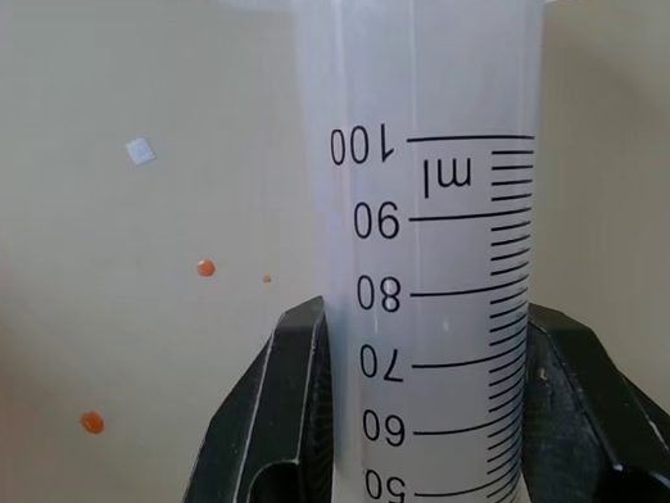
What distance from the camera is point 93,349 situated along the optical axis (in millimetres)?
111

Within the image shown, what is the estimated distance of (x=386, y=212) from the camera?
72 mm

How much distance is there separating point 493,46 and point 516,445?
6.0cm

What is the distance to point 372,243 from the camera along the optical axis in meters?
0.07

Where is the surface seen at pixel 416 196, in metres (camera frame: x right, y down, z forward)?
(0.011, -0.007, 0.071)

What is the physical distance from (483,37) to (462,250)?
2.9 cm

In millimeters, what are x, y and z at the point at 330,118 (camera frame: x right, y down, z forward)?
(-1, -19, 75)

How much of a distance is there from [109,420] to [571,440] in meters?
0.10

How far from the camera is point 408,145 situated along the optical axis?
0.231 feet

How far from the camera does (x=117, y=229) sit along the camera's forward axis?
4.26 inches

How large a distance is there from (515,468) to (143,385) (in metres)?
0.08

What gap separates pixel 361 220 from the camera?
74mm

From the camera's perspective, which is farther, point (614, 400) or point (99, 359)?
point (99, 359)

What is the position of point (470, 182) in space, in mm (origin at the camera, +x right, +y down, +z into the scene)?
(19, -9, 71)

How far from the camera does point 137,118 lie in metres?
0.10

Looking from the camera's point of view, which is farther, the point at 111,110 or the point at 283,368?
the point at 111,110

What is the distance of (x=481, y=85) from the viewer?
0.231 feet

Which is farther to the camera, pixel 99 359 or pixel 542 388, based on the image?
pixel 99 359

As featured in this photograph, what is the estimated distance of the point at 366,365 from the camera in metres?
0.08

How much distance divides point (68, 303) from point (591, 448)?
0.10 meters
